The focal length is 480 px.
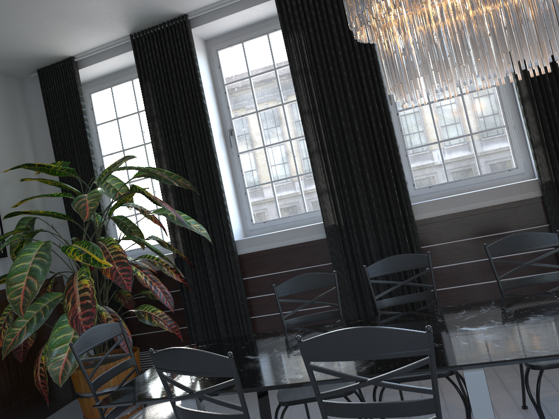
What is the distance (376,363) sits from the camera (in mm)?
1842

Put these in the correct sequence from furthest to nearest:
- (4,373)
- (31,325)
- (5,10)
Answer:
(4,373) > (5,10) > (31,325)

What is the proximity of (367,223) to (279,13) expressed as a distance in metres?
1.91

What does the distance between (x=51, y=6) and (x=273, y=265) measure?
108 inches

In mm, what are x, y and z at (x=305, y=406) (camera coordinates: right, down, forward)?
(158, 1290, 2887)

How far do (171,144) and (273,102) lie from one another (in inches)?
40.9

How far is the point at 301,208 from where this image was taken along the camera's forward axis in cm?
451

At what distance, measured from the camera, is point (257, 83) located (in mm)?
4642

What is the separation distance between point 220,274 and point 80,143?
1.93 m

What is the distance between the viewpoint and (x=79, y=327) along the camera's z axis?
3012 millimetres

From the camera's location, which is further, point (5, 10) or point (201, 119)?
point (201, 119)

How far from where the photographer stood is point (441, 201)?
149 inches

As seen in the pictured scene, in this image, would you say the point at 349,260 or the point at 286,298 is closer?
the point at 349,260

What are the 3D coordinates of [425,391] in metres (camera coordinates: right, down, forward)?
(0.42, 0.59, 1.41)

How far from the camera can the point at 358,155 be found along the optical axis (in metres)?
3.95

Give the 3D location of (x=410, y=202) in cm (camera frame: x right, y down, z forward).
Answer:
(103, 9, 380)

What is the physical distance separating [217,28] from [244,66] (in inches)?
17.0

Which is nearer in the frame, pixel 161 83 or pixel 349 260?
pixel 349 260

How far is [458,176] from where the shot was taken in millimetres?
4086

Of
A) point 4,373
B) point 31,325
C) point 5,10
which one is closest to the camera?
point 31,325

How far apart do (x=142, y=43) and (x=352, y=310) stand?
3.08 meters

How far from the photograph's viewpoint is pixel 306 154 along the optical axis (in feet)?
14.8

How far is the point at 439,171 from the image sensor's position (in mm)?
4136
